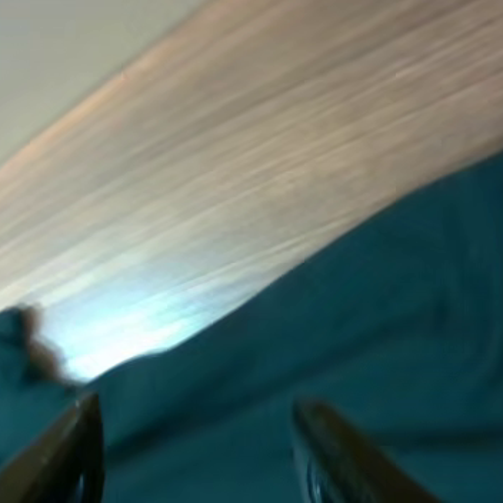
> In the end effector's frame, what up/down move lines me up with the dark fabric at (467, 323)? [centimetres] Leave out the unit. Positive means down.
5.4
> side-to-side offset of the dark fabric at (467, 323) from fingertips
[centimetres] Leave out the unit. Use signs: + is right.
12.3
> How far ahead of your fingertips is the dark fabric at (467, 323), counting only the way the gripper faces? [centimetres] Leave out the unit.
11.3
